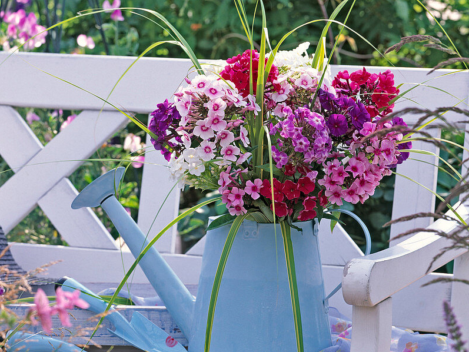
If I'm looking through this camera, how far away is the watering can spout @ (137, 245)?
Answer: It's about 1.506 meters away.
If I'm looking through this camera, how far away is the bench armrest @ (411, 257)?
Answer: It's about 1.326 meters away.
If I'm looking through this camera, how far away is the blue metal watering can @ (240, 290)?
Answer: It's about 1.401 meters away.
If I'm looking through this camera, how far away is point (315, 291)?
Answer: It's about 1.426 meters away.
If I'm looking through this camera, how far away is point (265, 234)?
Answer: It's about 1.399 meters away.
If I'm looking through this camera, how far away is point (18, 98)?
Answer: It's about 1.972 meters away.
